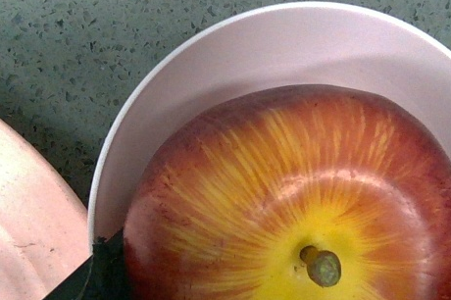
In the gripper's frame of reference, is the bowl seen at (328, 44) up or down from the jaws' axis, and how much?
The up/down offset of the bowl seen at (328, 44) from the tool axis, in the tool frame, is 4.1cm up.
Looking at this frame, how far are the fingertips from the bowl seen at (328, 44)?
Distance from the claw tips to the bowl seen at (328, 44) is estimated at 5.6cm.
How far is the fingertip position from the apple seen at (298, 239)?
Measured from the fingertips, the apple seen at (298, 239) is 3.1cm away.
